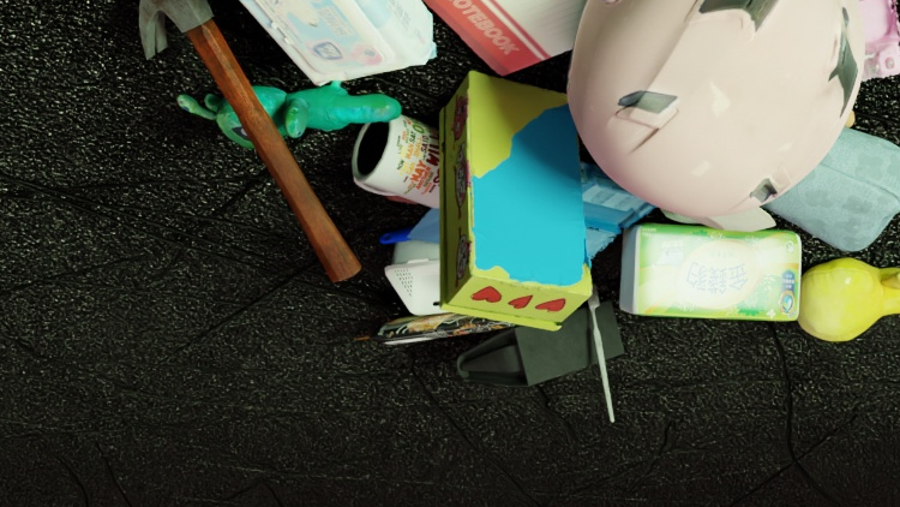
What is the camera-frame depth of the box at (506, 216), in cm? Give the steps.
Opposite edges: (512, 82), (516, 325)
Real span across the view ≈ 22.3 cm
Span in pixels = √((516 - 512)² + (325 - 82)²) = 243 px
Focal length ≈ 1100 px
Distance = focal length × real span / span in pixels = 1100 × 22.3 / 243 = 100.9 cm
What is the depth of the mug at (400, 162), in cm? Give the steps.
Opposite edges: (399, 115), (400, 201)
Real span across the view ≈ 8.5 cm
Span in pixels = √((400 - 399)² + (201 - 115)²) = 86 px
Distance = focal length × real span / span in pixels = 1100 × 8.5 / 86 = 108.7 cm
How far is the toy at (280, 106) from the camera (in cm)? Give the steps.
Opposite edges: (176, 99), (401, 113)
Real span across the view ≈ 20.6 cm
Span in pixels = √((401 - 176)² + (113 - 99)²) = 225 px
Distance = focal length × real span / span in pixels = 1100 × 20.6 / 225 = 100.7 cm
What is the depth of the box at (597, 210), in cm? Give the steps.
Opposite edges: (381, 243), (602, 175)
Real span across the view ≈ 25.0 cm
Span in pixels = √((602 - 381)² + (243 - 175)²) = 231 px
Distance = focal length × real span / span in pixels = 1100 × 25.0 / 231 = 119.0 cm
